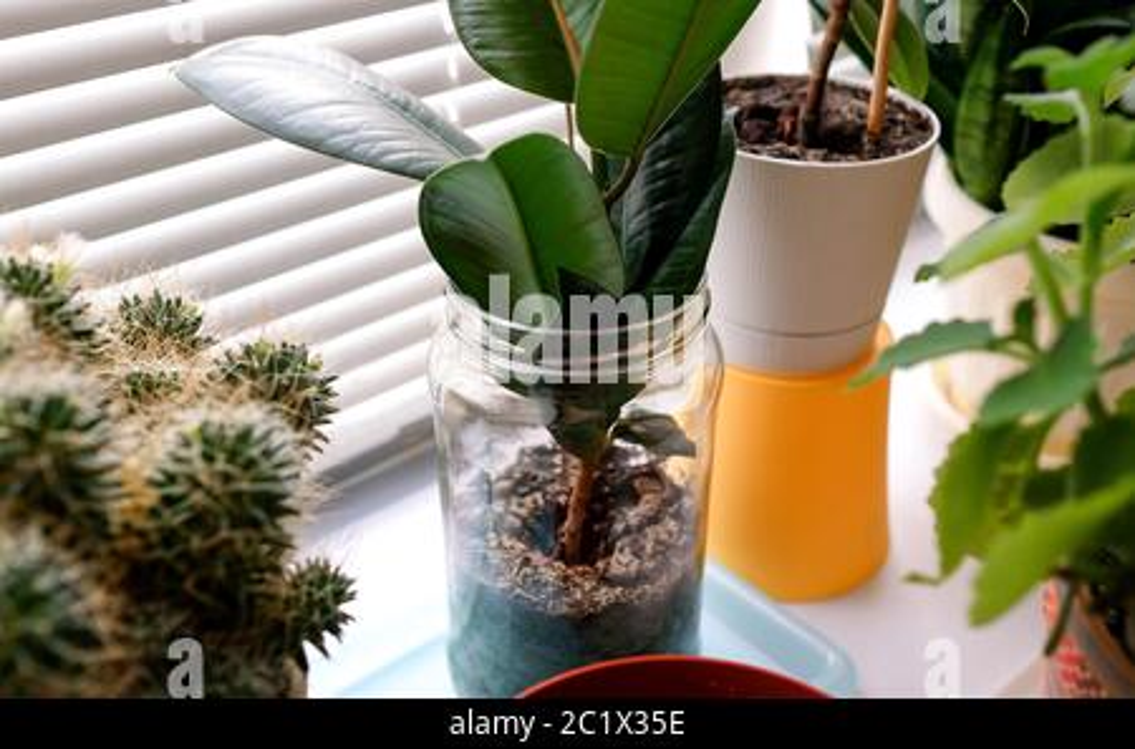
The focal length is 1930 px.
Is the separation between the white flower pot near x=810, y=255 and the camera under 20in?
(1) Yes
(2) No
Answer: (2)
What's the distance from my viewpoint to the terracotta pot near x=672, y=682?
(1) 76.1in
(2) 46.0in
(3) 27.8in
Answer: (3)
The glass jar is it farther from camera than the large green leaf near x=326, y=104?
(1) No
(2) Yes
Answer: (2)
Find which of pixel x=349, y=129 and the blue tray lies farther from the camera.
(1) pixel x=349, y=129
(2) the blue tray
Answer: (2)
Could you estimate how far pixel x=308, y=394 is from the camera?
(1) 27.1in
(2) 59.1in
Answer: (1)
Range to pixel x=836, y=233?
(1) 32.7in
(2) 3.2in
(3) 15.1in
(4) 7.0in
Answer: (1)
